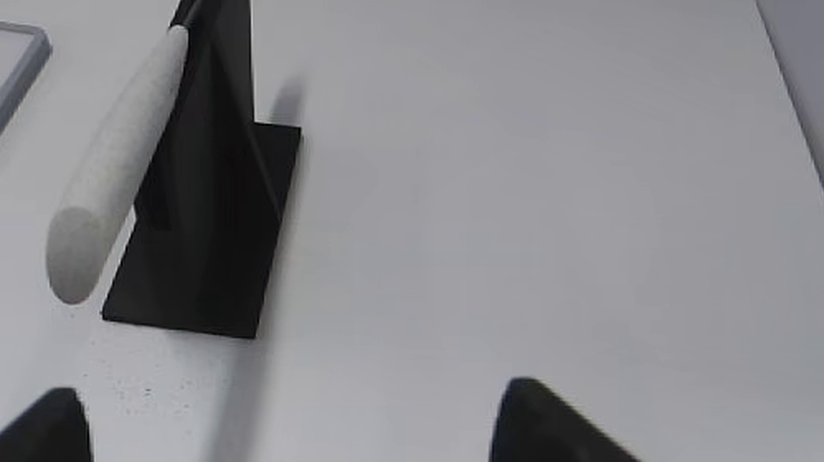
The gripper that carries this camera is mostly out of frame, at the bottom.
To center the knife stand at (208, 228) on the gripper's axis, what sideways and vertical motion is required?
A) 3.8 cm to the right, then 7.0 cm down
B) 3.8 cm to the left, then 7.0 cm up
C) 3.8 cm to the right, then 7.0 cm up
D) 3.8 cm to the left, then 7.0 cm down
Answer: D) 3.8 cm to the left, then 7.0 cm down
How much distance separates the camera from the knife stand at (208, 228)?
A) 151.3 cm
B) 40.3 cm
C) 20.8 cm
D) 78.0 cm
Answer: B) 40.3 cm
